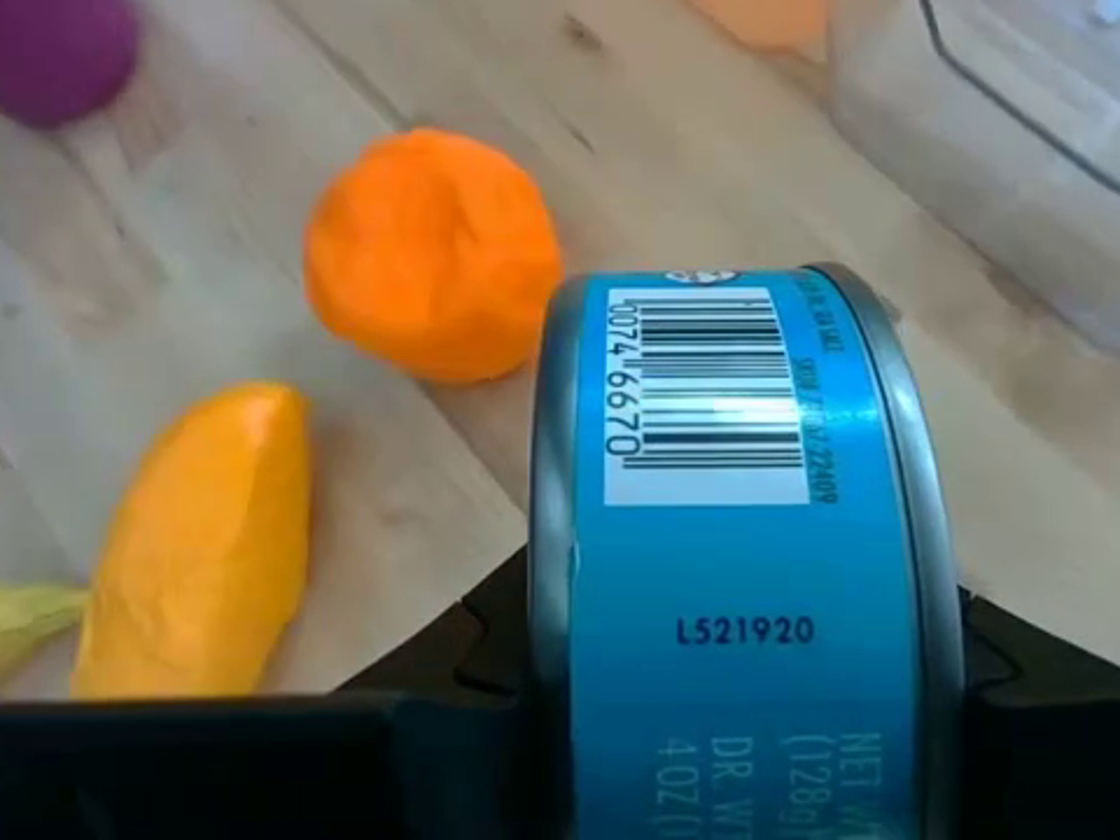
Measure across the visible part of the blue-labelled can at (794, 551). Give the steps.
Real size ≈ 3.4 cm
Edge pixels: (530, 551), (950, 551)
Size in the image = 950 - 530 = 420 px
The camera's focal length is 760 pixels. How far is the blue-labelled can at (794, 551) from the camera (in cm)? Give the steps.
Distance from the camera = focal length · real size / size in the image = 760 · 3.4 / 420 = 6.2 cm
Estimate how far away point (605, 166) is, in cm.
26.5
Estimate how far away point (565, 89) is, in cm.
27.3
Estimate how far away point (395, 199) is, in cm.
20.9
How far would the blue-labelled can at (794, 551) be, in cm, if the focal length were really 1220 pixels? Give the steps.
Distance from the camera = focal length · real size / size in the image = 1220 · 3.4 / 420 = 9.9 cm
